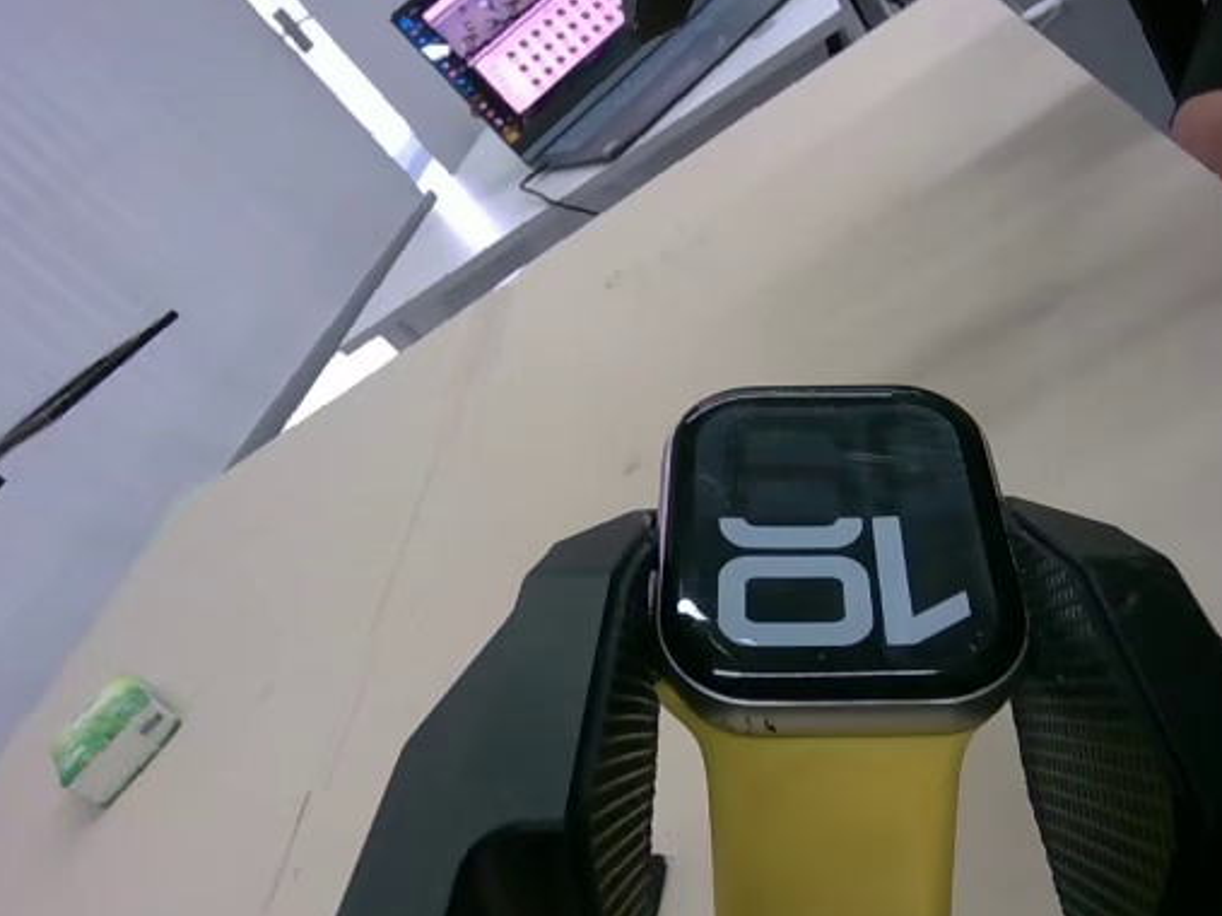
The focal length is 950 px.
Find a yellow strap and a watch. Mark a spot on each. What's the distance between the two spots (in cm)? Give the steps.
Yellow strap: pixel (835, 828), depth ≈ 8.4 cm
Watch: pixel (839, 611), depth ≈ 8.1 cm
Gap in the image plane ≈ 2.0 cm
Depth gap = 8.4 − 8.1 = 0.3 cm
Distance = √(gap in the image plane² + depth gap²) = √(2.0² + 0.3²) = 2.0 cm
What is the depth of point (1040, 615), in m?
0.08
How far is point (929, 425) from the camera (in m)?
0.10
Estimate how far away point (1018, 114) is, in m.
0.49
